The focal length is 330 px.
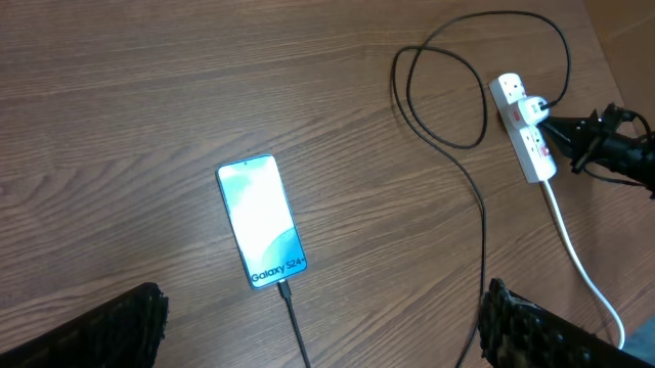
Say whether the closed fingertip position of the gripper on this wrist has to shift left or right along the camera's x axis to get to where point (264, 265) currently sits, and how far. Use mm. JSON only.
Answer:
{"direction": "left", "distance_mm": 78}

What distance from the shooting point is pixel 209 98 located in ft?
1.412

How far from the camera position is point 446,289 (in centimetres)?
50.7

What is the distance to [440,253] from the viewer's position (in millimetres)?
516

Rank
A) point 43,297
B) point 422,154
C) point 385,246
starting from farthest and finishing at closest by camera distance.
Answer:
point 422,154
point 385,246
point 43,297

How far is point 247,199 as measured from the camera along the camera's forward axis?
0.416 m

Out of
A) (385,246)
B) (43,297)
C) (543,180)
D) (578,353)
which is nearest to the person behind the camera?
(578,353)

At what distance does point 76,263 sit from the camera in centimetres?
34.8

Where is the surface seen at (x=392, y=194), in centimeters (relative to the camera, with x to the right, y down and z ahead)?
(9.6, 1.5, 50.3)

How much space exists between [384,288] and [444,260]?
11.6 centimetres

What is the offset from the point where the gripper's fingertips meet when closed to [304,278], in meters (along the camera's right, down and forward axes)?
(-0.030, 0.088, 0.336)

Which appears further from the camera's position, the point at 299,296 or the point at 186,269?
the point at 299,296

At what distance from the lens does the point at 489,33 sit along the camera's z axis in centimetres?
65.4

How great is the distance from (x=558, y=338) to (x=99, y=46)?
1.638 ft

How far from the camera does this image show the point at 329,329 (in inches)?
16.99

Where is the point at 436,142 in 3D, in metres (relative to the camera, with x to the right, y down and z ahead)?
(0.180, -0.070, 0.554)

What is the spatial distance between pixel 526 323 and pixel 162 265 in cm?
38.4

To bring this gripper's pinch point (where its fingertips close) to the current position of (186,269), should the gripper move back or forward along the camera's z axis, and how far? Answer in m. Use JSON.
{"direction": "forward", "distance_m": 0.289}

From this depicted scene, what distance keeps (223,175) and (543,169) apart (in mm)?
553

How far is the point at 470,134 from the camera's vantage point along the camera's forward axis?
584mm

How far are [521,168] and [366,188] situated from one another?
1.083 feet

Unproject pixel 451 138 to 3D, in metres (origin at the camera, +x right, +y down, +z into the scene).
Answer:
(0.210, -0.079, 0.567)

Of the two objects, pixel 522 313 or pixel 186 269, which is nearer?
pixel 522 313

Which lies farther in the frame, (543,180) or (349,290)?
(543,180)

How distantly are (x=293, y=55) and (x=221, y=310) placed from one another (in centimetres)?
35.8

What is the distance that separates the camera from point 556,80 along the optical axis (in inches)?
27.70

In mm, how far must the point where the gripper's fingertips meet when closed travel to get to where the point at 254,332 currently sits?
347
